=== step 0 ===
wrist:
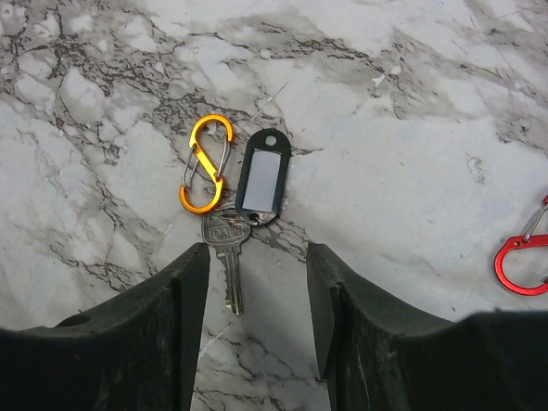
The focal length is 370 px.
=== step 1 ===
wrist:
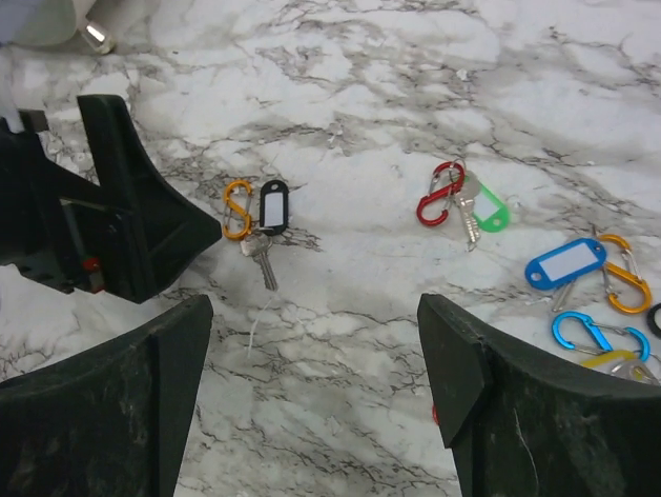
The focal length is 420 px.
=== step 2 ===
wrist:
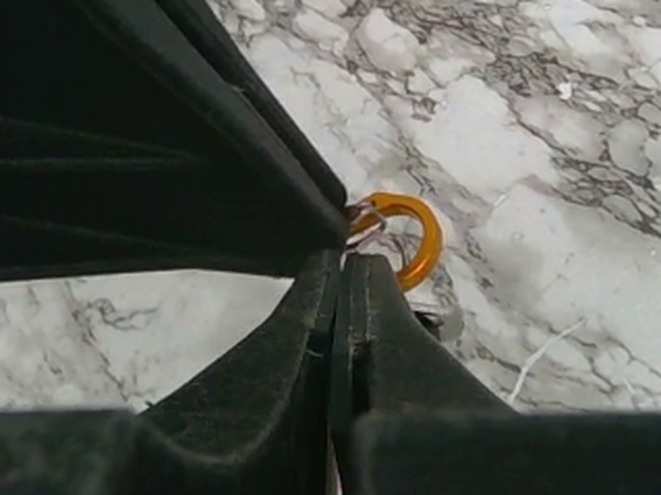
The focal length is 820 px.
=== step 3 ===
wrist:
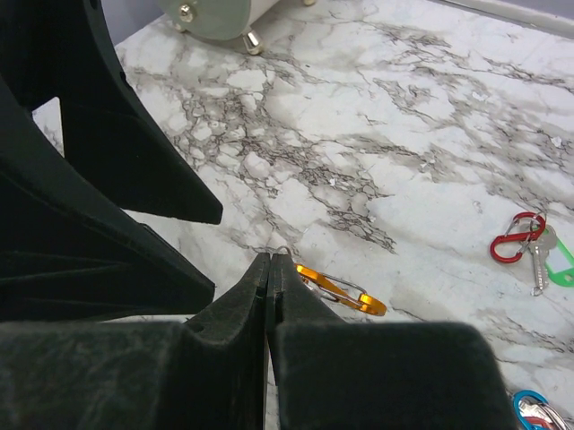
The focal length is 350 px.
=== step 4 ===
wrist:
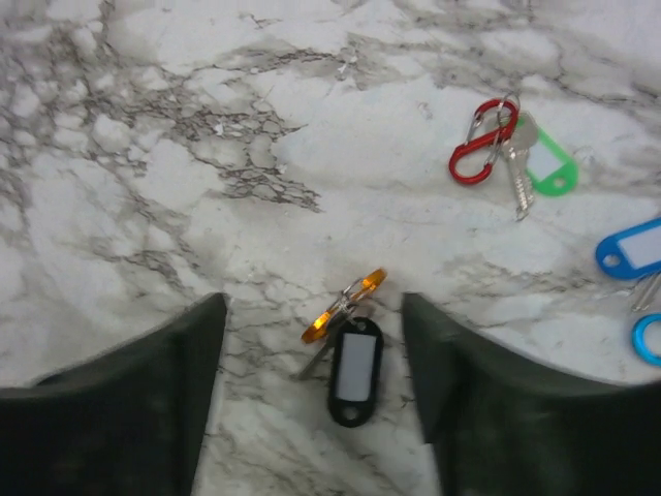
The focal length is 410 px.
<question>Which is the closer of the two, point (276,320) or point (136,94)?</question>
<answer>point (276,320)</answer>
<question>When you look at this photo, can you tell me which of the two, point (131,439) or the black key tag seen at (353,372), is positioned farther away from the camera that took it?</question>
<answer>the black key tag seen at (353,372)</answer>
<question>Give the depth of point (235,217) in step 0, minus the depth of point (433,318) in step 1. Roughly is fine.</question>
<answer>45 mm</answer>
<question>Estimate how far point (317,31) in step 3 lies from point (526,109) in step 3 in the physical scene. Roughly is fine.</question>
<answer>about 277 mm</answer>
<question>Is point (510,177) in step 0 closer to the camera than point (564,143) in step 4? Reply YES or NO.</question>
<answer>YES</answer>
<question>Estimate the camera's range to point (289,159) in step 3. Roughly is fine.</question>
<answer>about 365 mm</answer>
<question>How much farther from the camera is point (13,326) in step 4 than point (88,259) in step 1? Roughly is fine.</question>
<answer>33 mm</answer>
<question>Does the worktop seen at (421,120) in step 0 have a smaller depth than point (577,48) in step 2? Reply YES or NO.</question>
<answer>YES</answer>
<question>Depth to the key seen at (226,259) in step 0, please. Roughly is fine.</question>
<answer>about 175 mm</answer>
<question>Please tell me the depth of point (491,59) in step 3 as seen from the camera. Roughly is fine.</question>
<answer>about 387 mm</answer>
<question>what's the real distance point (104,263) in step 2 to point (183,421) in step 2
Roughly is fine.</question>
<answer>about 82 mm</answer>
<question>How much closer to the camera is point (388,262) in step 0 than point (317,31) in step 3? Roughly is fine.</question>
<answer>315 mm</answer>
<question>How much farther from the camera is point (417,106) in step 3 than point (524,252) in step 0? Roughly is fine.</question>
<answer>219 mm</answer>
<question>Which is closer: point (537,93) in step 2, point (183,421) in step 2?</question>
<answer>point (183,421) in step 2</answer>
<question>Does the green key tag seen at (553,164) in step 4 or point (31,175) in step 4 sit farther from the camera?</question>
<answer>point (31,175) in step 4</answer>
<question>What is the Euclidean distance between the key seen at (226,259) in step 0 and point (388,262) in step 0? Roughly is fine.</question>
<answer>about 74 mm</answer>
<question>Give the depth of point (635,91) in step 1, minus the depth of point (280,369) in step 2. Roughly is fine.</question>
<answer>206 mm</answer>
